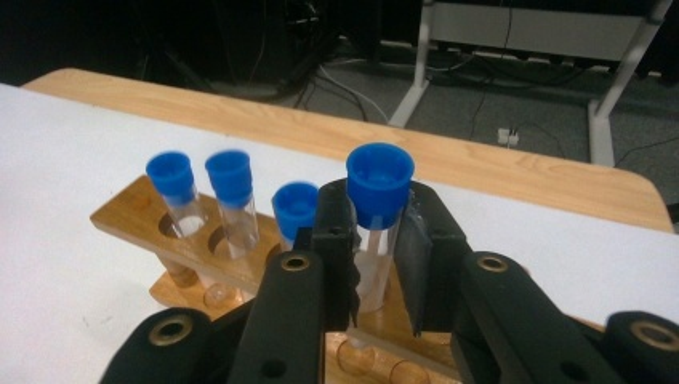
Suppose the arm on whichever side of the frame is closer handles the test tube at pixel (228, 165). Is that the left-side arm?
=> Yes.
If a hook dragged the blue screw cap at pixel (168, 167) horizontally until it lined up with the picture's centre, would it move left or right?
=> Right.
